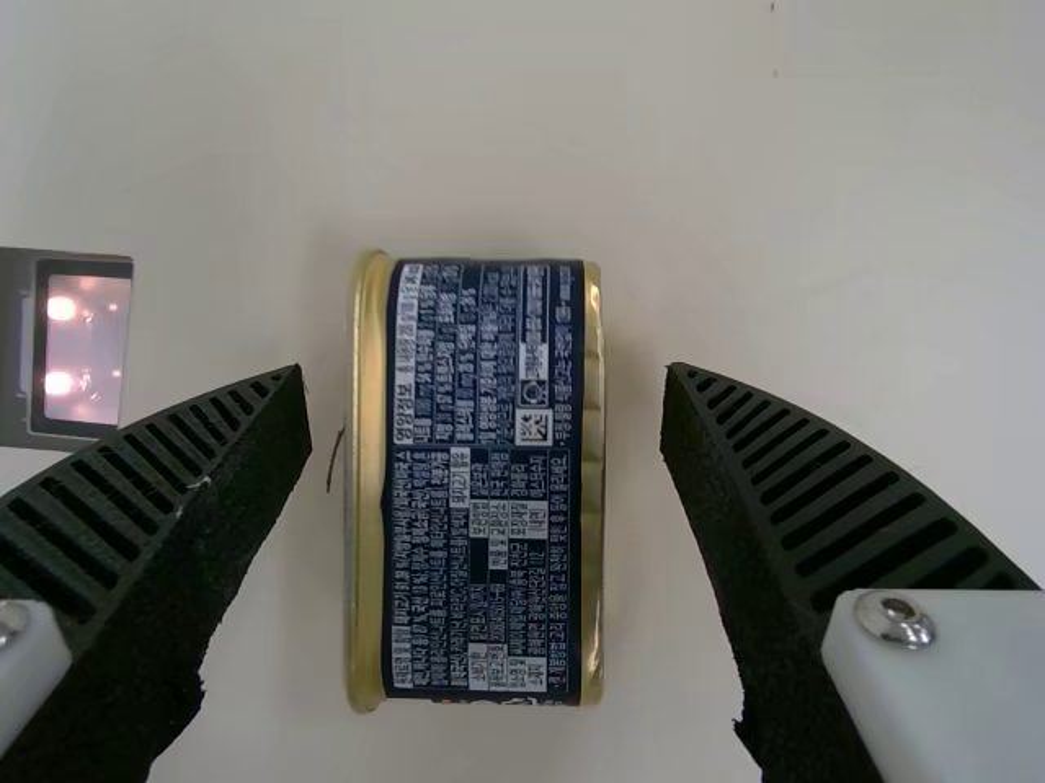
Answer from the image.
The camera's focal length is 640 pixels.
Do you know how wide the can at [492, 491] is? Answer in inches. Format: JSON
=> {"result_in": 2.1}
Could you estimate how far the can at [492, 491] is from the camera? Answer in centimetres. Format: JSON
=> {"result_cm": 13.3}
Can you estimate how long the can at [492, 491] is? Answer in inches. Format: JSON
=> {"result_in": 3.7}
